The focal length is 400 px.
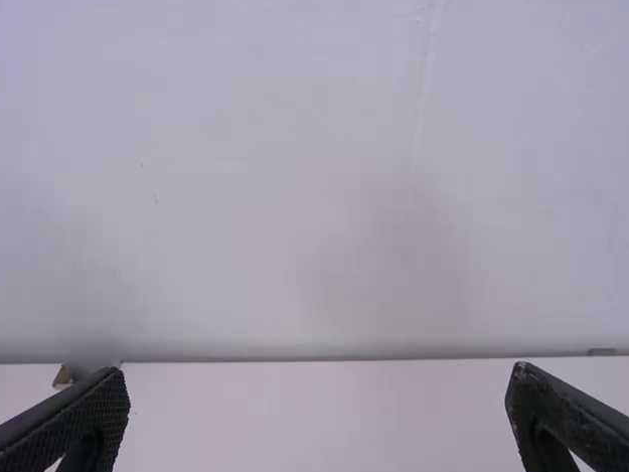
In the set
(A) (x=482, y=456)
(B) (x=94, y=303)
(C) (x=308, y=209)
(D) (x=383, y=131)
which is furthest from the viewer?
(B) (x=94, y=303)

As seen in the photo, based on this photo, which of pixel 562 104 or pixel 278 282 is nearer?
pixel 562 104

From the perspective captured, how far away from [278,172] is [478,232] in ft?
0.594

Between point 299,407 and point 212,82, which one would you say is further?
point 299,407

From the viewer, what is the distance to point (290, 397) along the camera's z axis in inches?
15.72

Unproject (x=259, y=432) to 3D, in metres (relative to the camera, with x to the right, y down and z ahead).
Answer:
(-0.053, 0.187, 0.371)

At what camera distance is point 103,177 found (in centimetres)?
31.3

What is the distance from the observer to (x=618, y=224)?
0.340 m

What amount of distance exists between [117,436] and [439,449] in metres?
0.345

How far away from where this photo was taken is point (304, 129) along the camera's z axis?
0.287 meters

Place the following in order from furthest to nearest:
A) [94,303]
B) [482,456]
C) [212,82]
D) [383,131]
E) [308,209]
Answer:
[94,303]
[482,456]
[308,209]
[383,131]
[212,82]

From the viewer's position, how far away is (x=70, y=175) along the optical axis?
0.312 meters

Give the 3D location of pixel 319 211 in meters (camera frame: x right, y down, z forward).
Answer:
(0.004, -0.020, 0.331)

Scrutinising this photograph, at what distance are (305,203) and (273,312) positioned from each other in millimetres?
137

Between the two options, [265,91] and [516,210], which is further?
[516,210]

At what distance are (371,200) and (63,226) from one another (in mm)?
268

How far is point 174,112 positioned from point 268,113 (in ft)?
0.218

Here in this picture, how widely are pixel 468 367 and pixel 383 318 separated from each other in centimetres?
11.1

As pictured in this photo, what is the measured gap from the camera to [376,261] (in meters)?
0.363

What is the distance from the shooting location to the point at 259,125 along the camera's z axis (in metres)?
0.285

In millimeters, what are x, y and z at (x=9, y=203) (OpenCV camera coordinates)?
(-258, -27, 329)

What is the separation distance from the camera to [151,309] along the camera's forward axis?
40.5 cm

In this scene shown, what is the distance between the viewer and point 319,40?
0.252 metres
